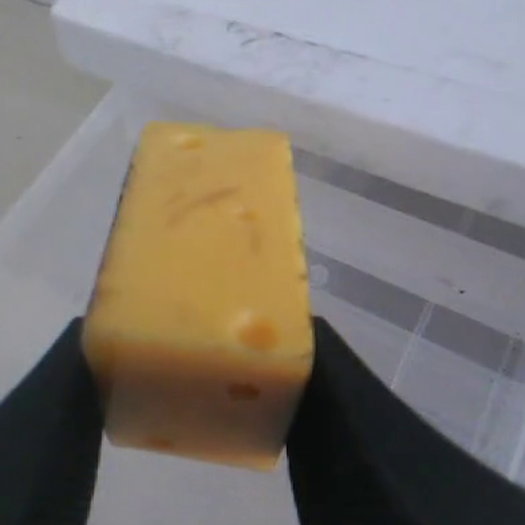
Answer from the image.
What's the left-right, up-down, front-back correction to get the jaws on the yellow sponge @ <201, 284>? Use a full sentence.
The gripper-frame move from the fingertips to the yellow sponge @ <201, 284> is 0.000 m right, 0.024 m up and 0.013 m back.
